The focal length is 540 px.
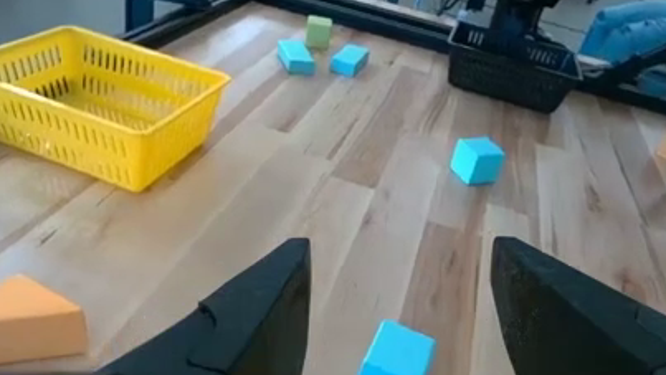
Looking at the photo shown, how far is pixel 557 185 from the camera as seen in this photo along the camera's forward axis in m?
0.483

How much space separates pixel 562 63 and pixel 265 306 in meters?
0.669

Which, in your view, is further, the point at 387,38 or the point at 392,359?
the point at 387,38

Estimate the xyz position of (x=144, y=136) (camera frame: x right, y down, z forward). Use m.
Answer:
(-0.117, -0.032, 0.339)

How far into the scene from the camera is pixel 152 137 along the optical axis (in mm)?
349

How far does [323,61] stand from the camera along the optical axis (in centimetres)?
64.1

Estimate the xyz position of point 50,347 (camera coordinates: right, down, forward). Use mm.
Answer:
(-133, 76, 260)

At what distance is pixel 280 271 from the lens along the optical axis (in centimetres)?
8.8

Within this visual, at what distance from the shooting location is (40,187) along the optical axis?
1.195 feet

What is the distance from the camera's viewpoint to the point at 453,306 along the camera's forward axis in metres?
0.335

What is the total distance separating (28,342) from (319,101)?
35.6 centimetres

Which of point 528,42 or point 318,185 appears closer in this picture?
point 318,185

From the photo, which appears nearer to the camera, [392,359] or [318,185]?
[392,359]

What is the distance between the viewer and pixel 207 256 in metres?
0.336

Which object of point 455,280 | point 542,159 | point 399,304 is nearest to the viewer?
point 399,304

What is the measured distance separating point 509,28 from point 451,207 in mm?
356

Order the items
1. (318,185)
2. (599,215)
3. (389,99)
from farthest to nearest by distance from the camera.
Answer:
1. (389,99)
2. (599,215)
3. (318,185)

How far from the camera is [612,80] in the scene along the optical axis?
70.2 centimetres

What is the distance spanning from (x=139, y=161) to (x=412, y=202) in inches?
7.99

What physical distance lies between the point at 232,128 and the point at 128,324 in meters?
0.224

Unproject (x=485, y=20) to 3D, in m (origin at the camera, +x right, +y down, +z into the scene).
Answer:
(0.209, -0.229, 0.716)

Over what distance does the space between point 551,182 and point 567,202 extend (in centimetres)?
3.0

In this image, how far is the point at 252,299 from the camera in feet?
0.254
